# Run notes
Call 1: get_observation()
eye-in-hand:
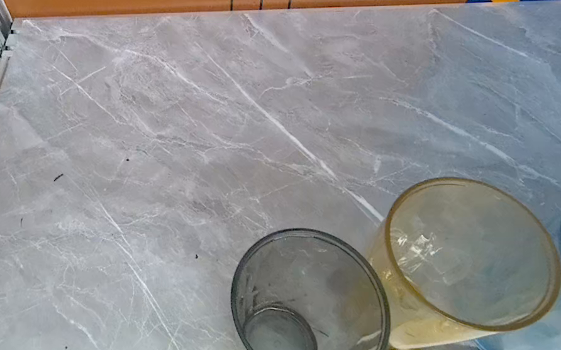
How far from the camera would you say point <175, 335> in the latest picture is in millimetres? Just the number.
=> 361
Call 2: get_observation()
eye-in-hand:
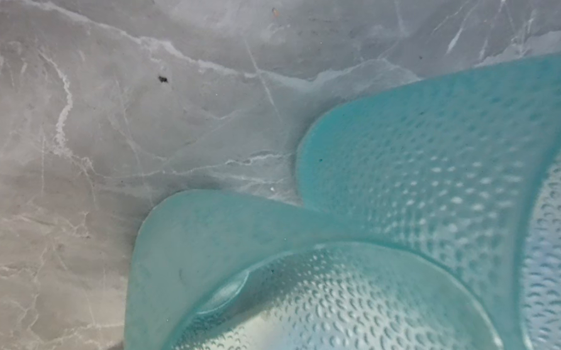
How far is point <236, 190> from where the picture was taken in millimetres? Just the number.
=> 198
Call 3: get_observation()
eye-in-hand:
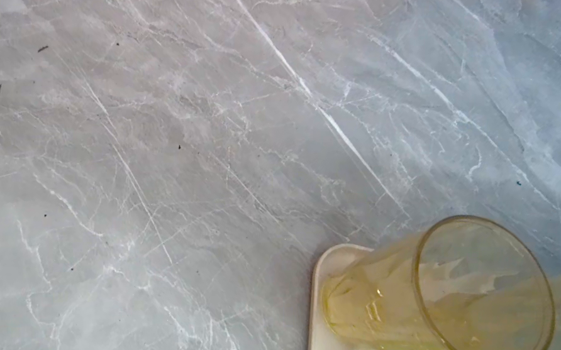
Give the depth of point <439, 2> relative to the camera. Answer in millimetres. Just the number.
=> 594
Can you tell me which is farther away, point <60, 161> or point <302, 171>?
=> point <302, 171>
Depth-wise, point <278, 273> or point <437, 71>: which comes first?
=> point <278, 273>
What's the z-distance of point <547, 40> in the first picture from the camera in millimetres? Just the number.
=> 562
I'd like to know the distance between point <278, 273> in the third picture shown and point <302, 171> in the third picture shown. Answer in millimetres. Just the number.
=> 100
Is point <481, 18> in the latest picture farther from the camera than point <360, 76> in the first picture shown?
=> yes
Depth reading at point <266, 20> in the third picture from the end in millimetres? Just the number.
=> 544
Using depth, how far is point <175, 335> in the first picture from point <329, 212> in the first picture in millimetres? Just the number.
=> 180
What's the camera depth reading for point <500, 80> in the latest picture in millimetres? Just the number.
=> 580
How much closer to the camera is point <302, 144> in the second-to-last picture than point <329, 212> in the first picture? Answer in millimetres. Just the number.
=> 231
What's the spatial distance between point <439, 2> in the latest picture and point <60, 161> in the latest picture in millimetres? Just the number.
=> 481
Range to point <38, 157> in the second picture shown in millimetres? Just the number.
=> 159
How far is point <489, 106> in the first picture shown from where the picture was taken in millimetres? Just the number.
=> 514
